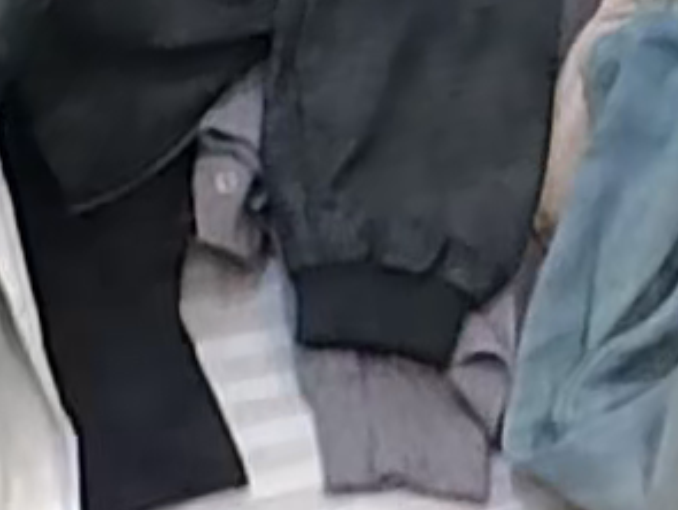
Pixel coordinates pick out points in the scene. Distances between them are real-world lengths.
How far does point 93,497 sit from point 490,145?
1.088 feet

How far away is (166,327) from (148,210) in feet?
0.25

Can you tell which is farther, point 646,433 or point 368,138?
point 368,138

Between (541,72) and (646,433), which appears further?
(541,72)

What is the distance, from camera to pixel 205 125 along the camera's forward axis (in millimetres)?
983

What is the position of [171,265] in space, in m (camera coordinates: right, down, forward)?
(-0.104, 0.006, 0.972)

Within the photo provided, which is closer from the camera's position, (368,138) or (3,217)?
(3,217)

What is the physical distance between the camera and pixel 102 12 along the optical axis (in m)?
0.94

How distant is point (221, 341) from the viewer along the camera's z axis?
0.96 meters

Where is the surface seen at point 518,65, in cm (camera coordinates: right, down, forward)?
(11.3, -12.0, 100.2)

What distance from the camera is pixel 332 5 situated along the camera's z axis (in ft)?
3.38

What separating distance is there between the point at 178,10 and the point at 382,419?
0.28 metres

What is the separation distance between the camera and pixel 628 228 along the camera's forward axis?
0.96 metres

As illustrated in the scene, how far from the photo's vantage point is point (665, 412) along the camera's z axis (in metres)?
0.84

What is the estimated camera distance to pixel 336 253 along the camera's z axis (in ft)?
3.08

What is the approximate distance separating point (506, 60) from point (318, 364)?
0.750ft

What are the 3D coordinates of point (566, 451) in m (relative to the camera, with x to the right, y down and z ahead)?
(0.123, 0.106, 0.857)

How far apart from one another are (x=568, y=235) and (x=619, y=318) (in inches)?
2.37

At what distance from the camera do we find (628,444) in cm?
84.5

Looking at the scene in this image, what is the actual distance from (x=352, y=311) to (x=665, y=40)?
25.6cm

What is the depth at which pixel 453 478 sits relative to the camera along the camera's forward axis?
91.5cm
